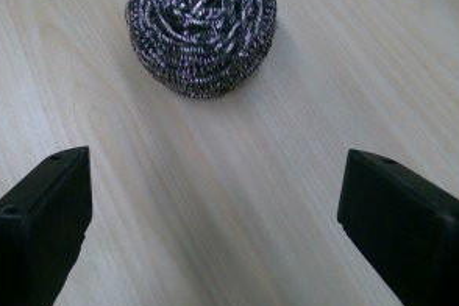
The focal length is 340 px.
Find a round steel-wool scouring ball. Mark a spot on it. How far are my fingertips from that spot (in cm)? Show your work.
Where the fingertips would meet: pixel (208, 160), depth ~ 11.2 cm
Round steel-wool scouring ball: pixel (202, 3), depth ~ 12.8 cm
Forward = object depth - fingertip depth = 12.8 - 11.2 = 1.6 cm
Right of the fingertips ~ -0.1 cm
Down from the fingertips ~ -5.8 cm
Distance = sqrt(forward**2 + right**2 + down**2) = sqrt(1.6**2 + (-0.1)**2 + (-5.8)**2) = 6.0 cm
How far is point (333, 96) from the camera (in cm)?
15.9
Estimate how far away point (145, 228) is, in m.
0.152
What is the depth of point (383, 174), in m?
0.080
